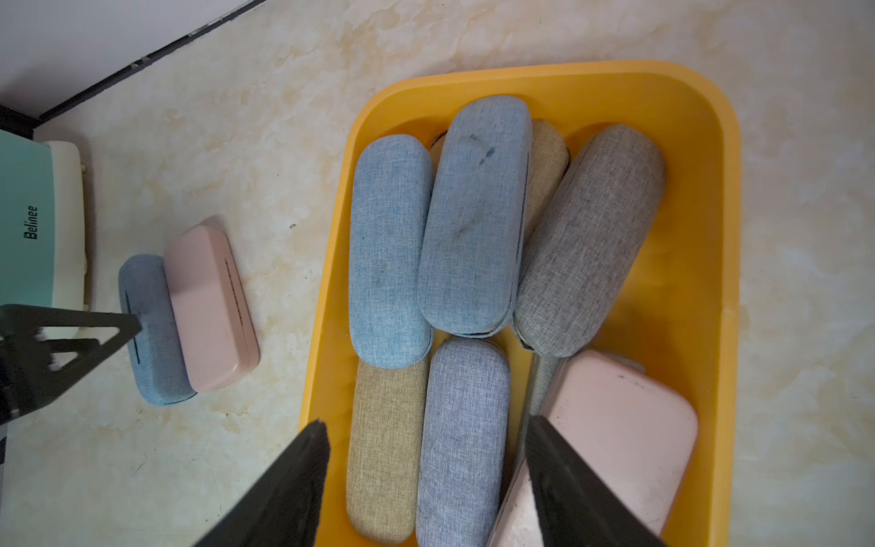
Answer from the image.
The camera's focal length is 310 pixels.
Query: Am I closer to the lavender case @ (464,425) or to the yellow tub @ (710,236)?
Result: the lavender case
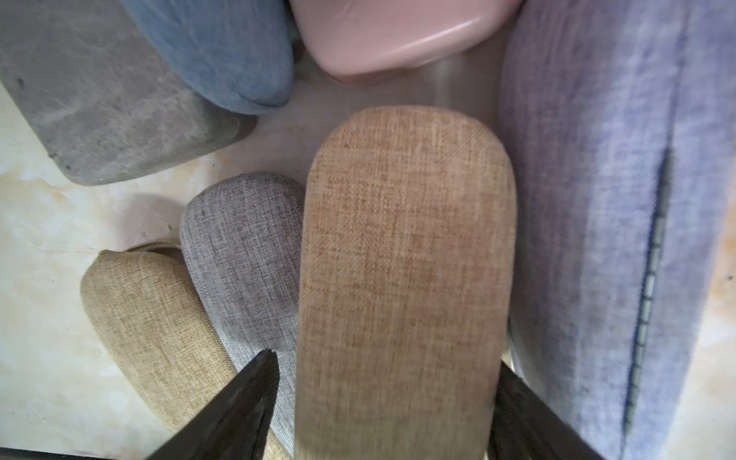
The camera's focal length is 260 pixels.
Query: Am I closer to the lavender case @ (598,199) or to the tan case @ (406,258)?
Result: the tan case
